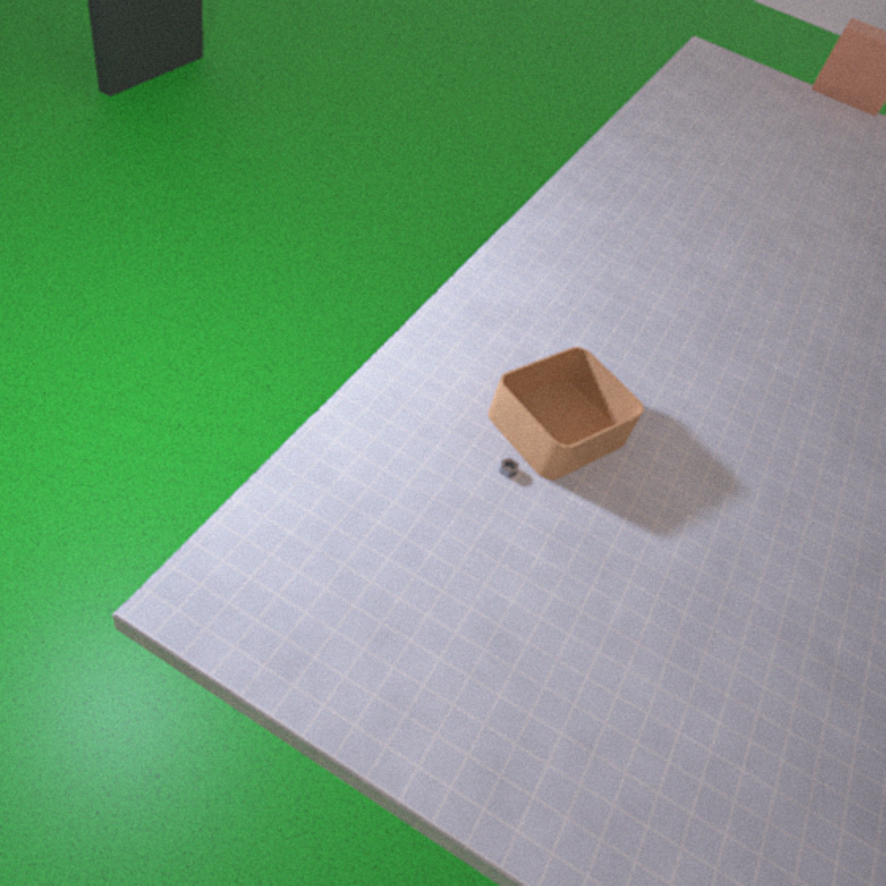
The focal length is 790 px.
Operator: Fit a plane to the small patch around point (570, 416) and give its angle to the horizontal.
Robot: 0°
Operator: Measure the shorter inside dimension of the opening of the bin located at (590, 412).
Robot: 12 centimetres
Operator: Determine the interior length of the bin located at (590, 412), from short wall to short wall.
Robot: 13 centimetres
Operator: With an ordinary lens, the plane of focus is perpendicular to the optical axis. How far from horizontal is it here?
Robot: 42°
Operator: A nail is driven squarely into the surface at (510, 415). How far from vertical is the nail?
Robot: 90°
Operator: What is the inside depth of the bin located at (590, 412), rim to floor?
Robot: 5 centimetres
